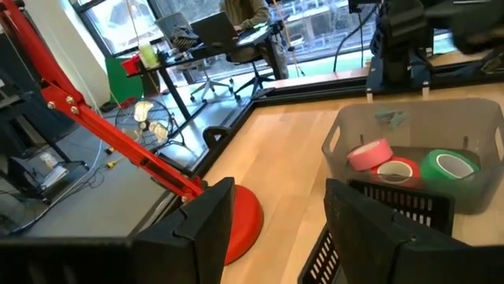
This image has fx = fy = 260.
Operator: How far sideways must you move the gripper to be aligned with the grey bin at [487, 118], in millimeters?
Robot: right by 296 mm
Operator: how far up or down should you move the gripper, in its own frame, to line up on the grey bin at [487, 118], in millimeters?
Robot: down by 26 mm
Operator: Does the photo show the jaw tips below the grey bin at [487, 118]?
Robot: yes
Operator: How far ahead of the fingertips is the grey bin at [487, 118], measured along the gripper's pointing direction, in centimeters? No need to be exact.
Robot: 23 cm
